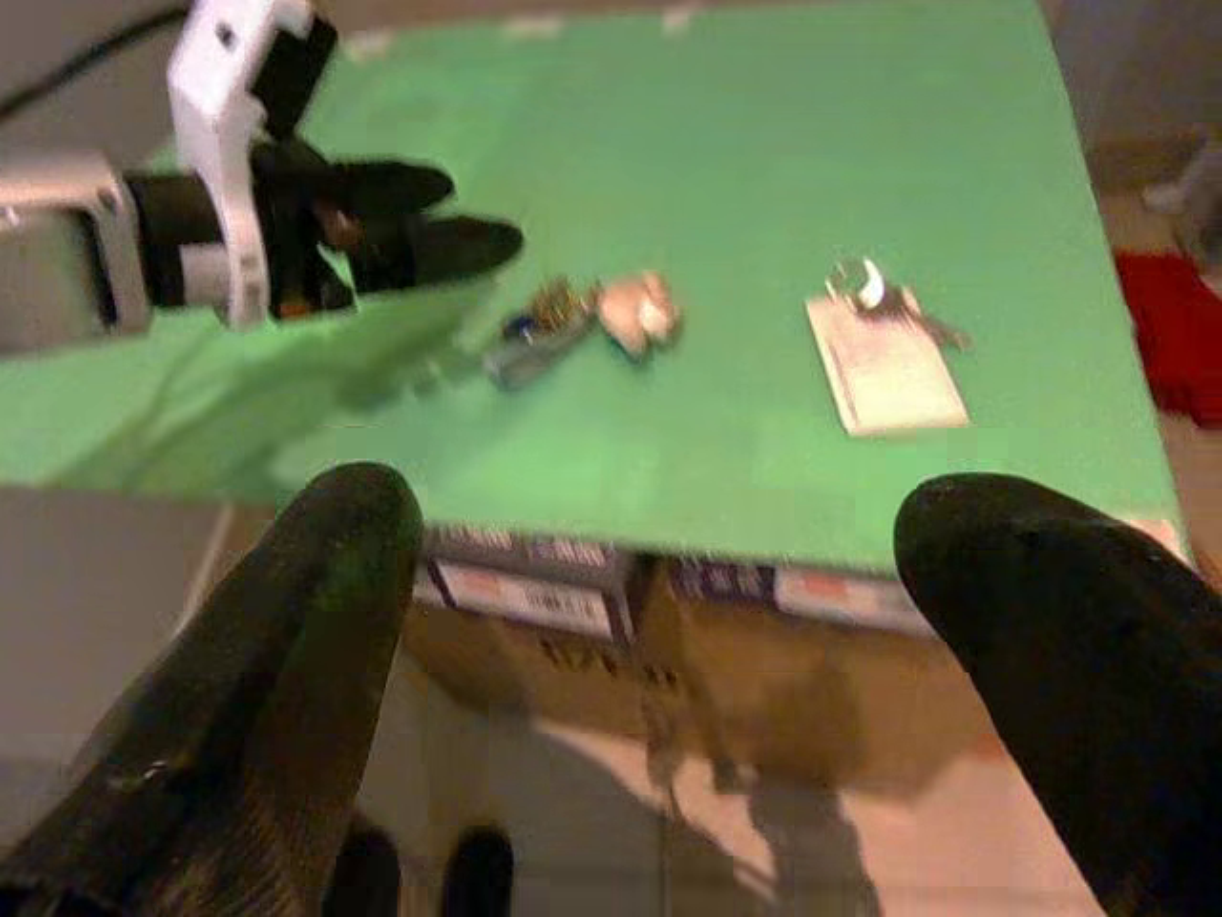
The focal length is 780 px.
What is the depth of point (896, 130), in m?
0.448
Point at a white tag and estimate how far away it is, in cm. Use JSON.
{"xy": [888, 373], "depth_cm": 33.3}
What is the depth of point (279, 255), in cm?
27.8
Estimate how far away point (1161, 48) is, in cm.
91.6
